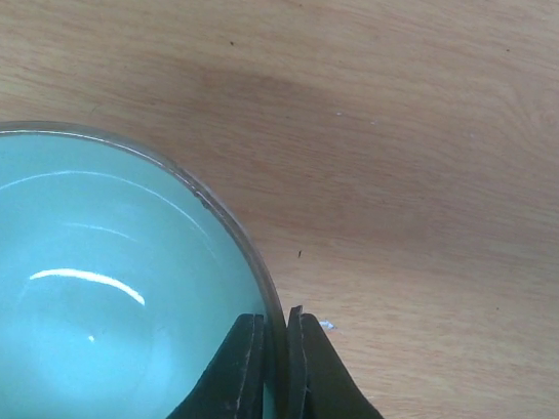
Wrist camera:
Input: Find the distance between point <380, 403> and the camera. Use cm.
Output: 21.8
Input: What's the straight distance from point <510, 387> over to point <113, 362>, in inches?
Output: 8.5
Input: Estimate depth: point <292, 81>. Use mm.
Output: 202
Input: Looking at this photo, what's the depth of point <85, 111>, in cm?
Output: 18.6
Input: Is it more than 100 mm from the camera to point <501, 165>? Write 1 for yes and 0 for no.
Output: 1
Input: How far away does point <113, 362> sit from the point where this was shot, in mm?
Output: 129
